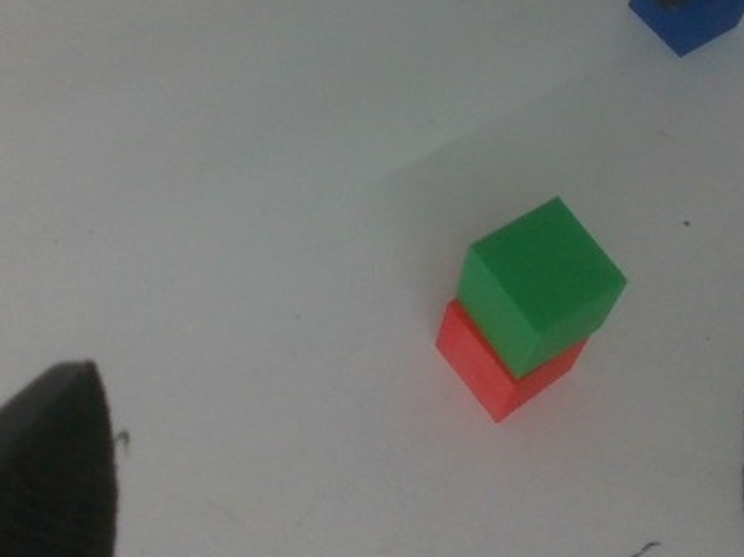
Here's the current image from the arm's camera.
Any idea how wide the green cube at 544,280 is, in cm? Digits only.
6.4
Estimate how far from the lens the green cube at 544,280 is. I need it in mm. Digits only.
429
